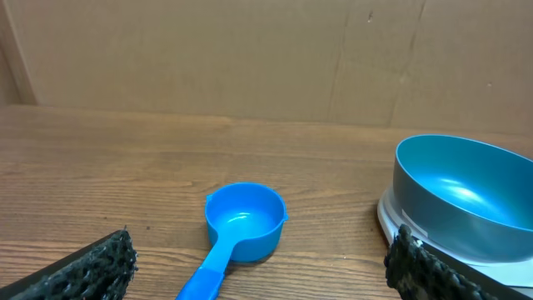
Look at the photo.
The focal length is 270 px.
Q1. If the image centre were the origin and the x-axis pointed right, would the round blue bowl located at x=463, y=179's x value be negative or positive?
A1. positive

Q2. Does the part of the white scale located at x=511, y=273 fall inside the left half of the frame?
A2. no

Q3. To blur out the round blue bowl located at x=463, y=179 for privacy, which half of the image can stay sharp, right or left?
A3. left

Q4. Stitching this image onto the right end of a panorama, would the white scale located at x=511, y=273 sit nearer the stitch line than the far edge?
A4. no

